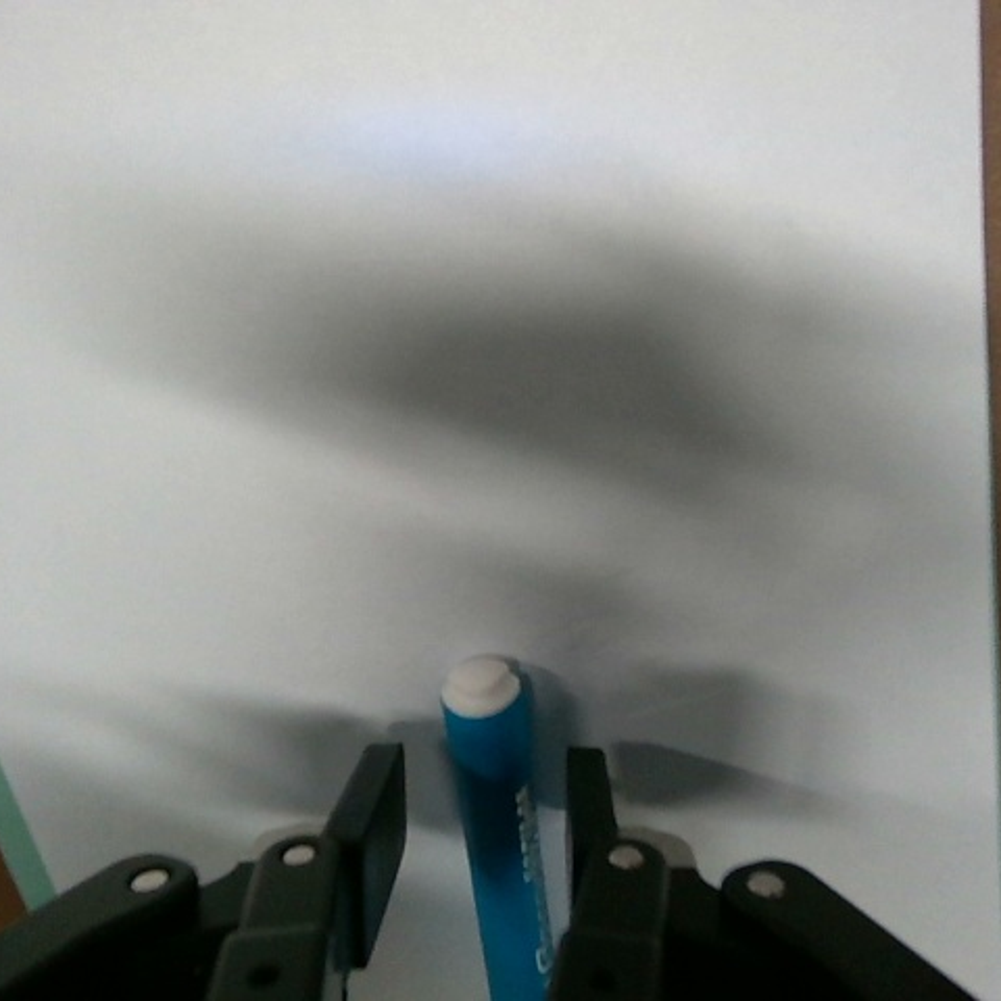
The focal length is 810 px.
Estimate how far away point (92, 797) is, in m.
0.179
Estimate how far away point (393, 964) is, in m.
0.187
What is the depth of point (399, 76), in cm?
13.1
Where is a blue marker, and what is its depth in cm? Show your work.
Location: (484, 699)
Edge pixels: (466, 832), (537, 826)
Span in pixels = sqrt((537 - 466)**2 + (832 - 826)**2) = 71 px
Physical span ~ 1.4 cm
Distance from the camera = focal length * physical span / span in pixels = 810 * 1.4 / 71 = 16.0 cm
